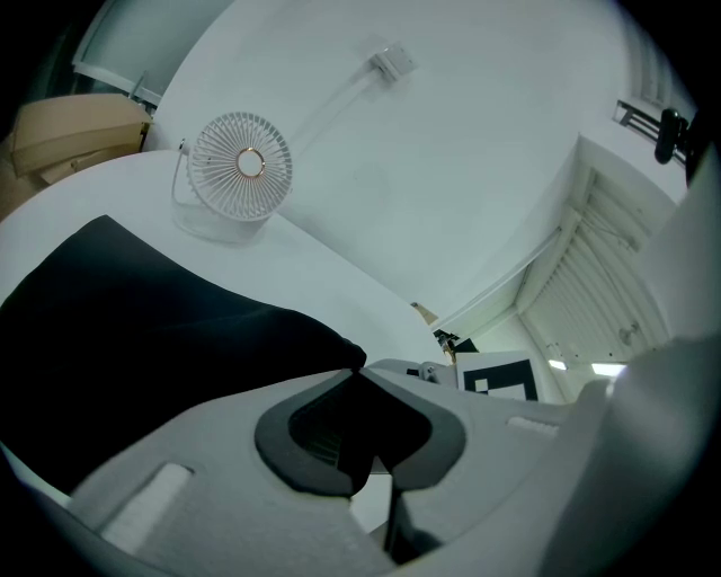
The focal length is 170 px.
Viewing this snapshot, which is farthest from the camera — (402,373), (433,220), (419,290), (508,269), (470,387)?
(508,269)

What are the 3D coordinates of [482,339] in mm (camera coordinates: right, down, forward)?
(2702, 1204, 3093)

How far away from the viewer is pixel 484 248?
0.919 m

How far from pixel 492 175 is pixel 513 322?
405.5 cm

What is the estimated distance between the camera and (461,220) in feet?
2.271

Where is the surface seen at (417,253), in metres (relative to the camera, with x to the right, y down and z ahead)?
(0.282, -0.147, 0.768)

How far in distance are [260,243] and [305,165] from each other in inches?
10.49

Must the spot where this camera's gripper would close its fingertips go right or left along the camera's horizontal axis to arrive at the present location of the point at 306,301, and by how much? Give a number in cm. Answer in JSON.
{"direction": "left", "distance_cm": 9.8}

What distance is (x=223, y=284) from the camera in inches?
7.37

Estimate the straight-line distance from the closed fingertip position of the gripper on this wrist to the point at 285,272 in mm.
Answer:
247

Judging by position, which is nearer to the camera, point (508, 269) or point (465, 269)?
point (465, 269)

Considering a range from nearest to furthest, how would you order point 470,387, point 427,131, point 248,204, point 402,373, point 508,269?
point 470,387
point 402,373
point 248,204
point 427,131
point 508,269

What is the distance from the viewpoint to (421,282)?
954 mm

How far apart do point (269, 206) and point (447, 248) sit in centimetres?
83.8

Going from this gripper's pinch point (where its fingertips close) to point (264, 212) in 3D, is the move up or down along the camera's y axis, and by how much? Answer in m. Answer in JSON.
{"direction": "up", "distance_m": 0.156}

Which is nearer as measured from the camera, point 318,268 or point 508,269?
point 318,268

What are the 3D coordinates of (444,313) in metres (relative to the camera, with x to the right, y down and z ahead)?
(0.804, 0.276, 1.460)

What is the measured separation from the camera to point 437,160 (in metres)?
0.466

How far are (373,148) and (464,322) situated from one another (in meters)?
3.019

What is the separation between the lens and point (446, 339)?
111.61 inches

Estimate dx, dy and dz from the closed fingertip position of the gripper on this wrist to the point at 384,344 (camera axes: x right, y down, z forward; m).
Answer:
(0.058, 0.093, 0.286)

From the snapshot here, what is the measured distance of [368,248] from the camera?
0.665m

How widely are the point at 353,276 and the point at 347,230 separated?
178 millimetres

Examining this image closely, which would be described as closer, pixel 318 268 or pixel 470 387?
pixel 470 387

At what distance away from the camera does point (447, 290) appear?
1.146 m

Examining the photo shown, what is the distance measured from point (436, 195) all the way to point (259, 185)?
604 mm

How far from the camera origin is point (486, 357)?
10.8cm
